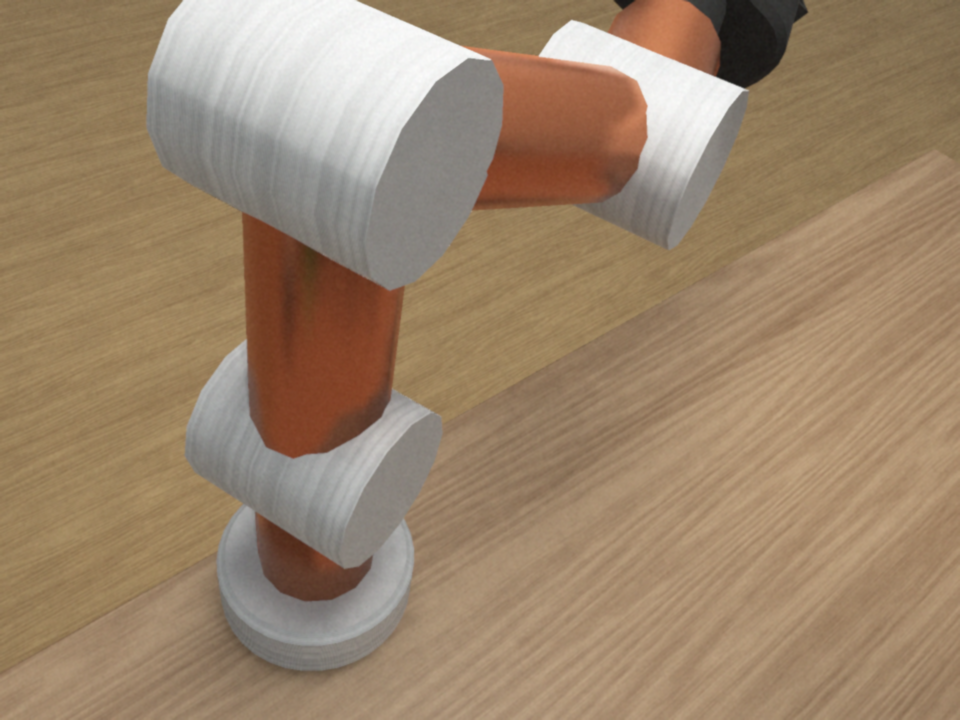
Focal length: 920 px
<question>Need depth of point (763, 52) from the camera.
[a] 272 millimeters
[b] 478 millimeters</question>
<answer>b</answer>
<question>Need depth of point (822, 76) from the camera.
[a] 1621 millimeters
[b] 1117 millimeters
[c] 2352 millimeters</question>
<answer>c</answer>
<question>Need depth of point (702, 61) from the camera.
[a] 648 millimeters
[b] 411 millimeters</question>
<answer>b</answer>
